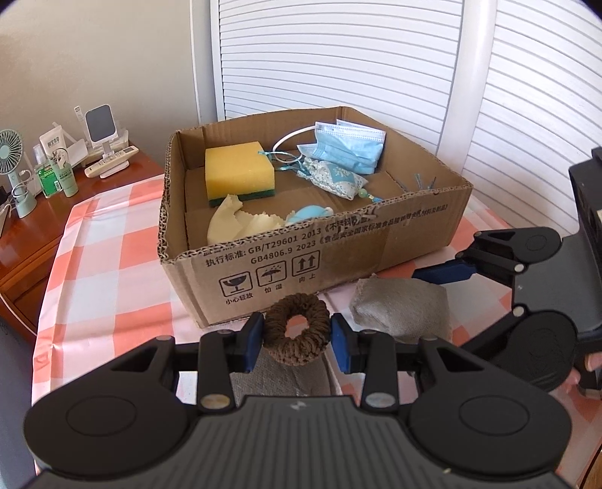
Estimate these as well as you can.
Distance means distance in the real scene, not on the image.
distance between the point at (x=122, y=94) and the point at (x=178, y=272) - 80 cm
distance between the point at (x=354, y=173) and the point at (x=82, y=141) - 71 cm
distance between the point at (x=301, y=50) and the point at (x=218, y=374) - 65 cm
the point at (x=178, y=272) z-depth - 15 cm
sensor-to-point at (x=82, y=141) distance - 54 cm
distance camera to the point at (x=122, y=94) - 62 cm
